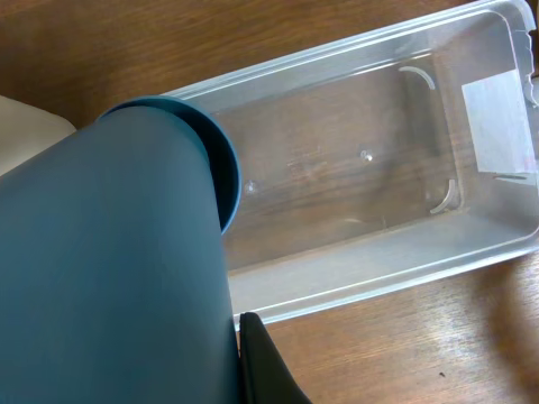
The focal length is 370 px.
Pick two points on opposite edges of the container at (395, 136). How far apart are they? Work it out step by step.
Actual size ≈ 18.7 cm
Edges: (346, 38), (415, 284)
Size in the image = √((415 - 346)² + (284 - 38)²) = 255 px
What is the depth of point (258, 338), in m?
0.08
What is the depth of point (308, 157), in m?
0.36
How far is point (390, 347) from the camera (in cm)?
38.7
